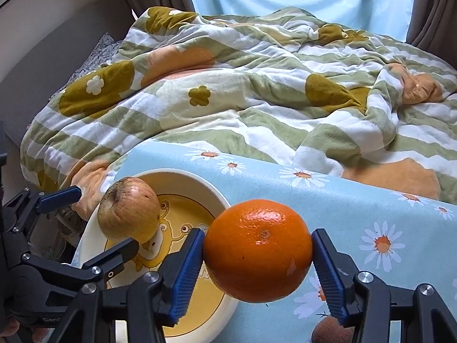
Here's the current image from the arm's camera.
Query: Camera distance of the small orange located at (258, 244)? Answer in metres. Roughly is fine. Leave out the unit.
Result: 0.09
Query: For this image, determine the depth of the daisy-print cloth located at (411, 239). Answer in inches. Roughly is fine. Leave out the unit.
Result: 8
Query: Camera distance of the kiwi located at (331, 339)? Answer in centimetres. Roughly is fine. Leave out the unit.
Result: 14
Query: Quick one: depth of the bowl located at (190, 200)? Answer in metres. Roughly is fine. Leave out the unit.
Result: 0.24
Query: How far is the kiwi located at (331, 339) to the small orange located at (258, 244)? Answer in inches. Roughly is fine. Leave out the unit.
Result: 5
